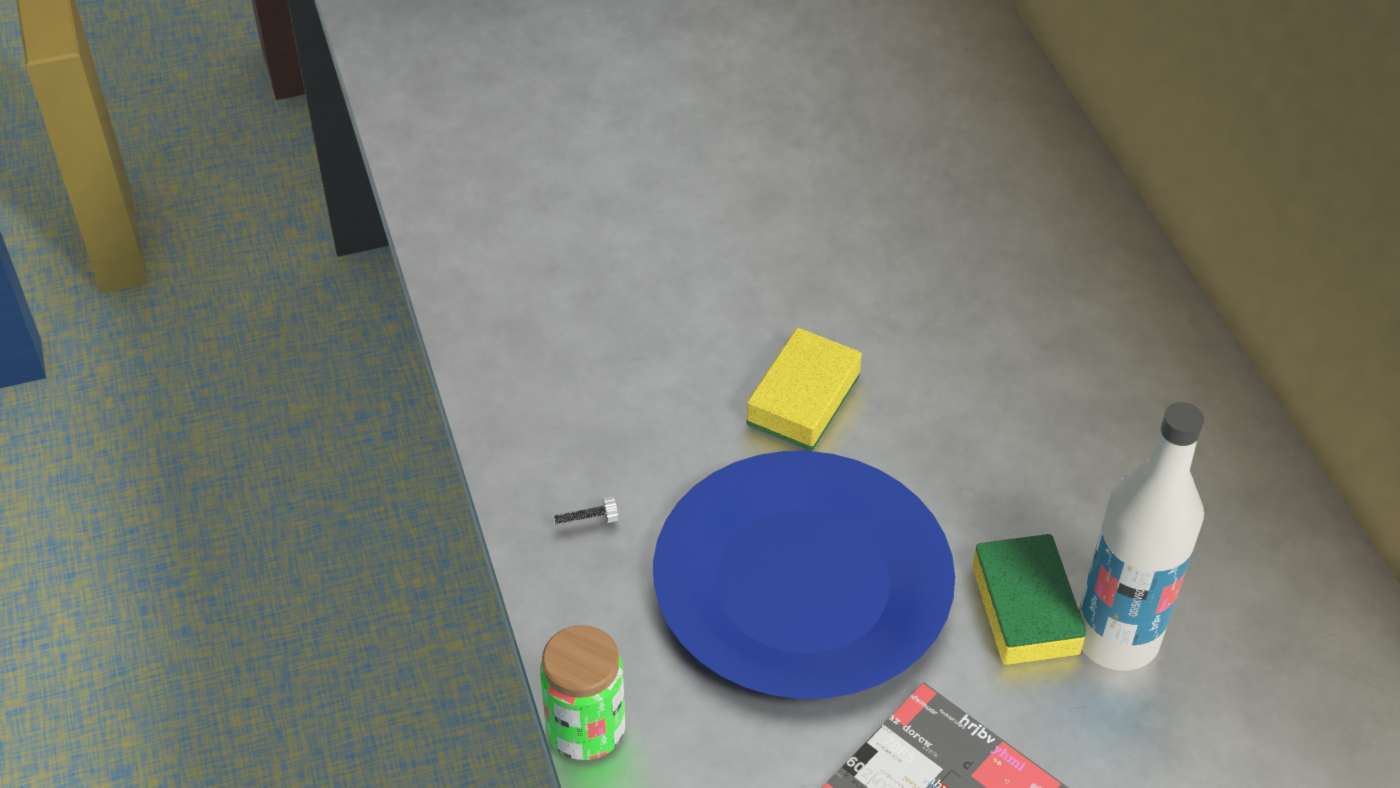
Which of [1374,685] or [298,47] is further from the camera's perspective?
[298,47]

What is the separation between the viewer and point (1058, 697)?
1688mm

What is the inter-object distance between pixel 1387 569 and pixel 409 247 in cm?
101.0

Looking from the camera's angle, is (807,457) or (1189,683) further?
(807,457)

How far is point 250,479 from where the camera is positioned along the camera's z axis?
2.843 meters

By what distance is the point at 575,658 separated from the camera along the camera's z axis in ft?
5.175

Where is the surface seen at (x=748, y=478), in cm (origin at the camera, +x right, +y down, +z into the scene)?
(4.5, 7.9, 182.0)

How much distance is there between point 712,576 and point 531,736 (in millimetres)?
890

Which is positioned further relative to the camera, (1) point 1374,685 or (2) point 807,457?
(2) point 807,457

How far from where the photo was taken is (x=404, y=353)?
3003 millimetres

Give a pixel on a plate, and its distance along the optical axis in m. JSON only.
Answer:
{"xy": [804, 574], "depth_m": 1.765}

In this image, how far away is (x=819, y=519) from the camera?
180.5cm

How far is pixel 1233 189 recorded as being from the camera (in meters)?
1.893

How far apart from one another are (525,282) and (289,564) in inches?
36.02

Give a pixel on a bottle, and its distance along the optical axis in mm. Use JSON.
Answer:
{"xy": [1144, 549], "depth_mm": 1573}

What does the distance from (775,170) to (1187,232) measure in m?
0.438

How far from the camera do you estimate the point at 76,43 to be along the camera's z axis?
2.752 meters

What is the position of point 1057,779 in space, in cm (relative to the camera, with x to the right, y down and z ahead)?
(29.7, 32.0, 162.5)

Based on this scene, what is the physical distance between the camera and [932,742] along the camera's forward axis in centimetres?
164.7
